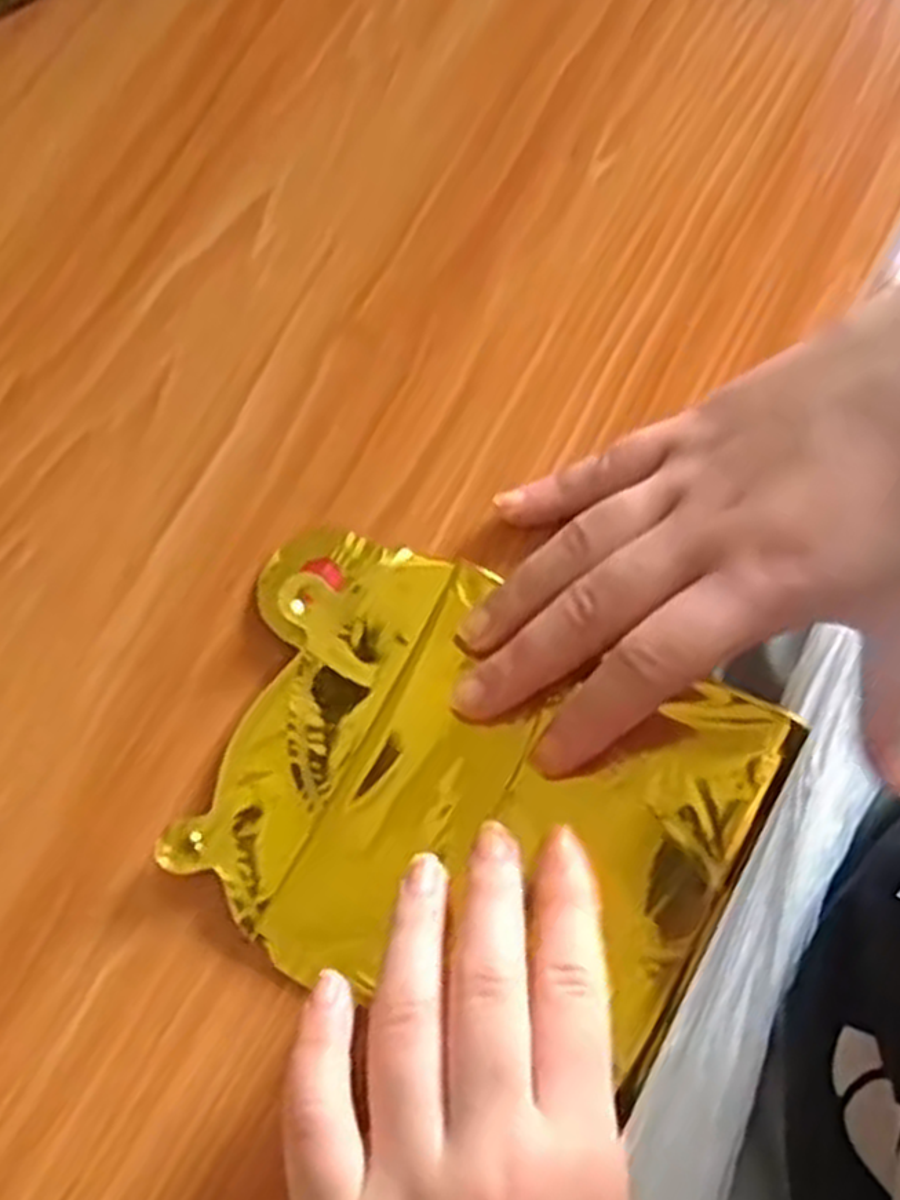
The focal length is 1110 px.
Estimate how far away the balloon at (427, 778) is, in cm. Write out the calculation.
Opposite edges: (253, 601), (757, 839)
Actual size ≈ 16.5 cm
Size in pixels = √((757 - 253)² + (839 - 601)²) = 557 px
Depth = focal length × actual size / size in pixels = 1110 × 16.5 / 557 = 32.9 cm
